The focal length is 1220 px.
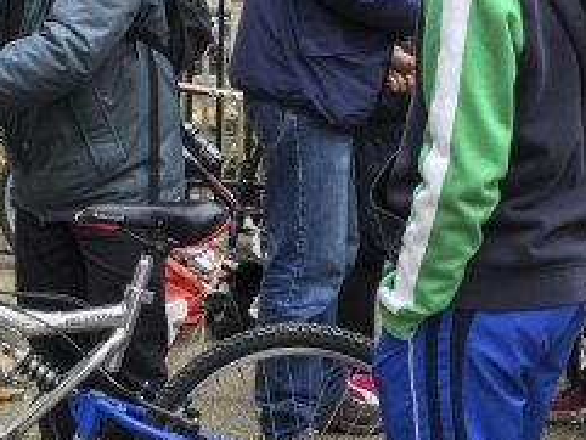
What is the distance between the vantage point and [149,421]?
274cm

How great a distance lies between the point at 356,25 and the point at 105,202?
36.4 inches

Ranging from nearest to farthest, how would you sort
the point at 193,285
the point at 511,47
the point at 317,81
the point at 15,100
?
the point at 511,47, the point at 15,100, the point at 317,81, the point at 193,285

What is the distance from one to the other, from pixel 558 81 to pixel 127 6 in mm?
1122

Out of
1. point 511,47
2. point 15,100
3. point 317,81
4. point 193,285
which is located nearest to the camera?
point 511,47

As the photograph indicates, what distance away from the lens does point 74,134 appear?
9.47ft

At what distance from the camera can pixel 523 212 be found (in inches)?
80.4

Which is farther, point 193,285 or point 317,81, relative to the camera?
point 193,285

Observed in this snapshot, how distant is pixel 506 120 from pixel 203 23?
1.25m

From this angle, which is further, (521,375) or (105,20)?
(105,20)

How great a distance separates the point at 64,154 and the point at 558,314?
4.30ft

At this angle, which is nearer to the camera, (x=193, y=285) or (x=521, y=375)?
(x=521, y=375)

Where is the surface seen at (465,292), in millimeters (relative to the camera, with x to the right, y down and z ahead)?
(285, 120, 2055)

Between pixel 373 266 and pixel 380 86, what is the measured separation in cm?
99

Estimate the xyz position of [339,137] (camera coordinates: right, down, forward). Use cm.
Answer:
(13, -23, 343)

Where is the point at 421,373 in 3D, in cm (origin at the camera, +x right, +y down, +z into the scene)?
(21, 26, 207)

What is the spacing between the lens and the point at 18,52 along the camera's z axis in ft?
8.69

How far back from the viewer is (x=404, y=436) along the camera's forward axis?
2.11 metres

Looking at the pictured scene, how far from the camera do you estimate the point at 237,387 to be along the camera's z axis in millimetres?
2809

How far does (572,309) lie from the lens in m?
2.14

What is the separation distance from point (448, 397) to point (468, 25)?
0.61m

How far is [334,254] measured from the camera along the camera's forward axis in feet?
11.4

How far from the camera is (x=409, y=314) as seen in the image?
2047 millimetres
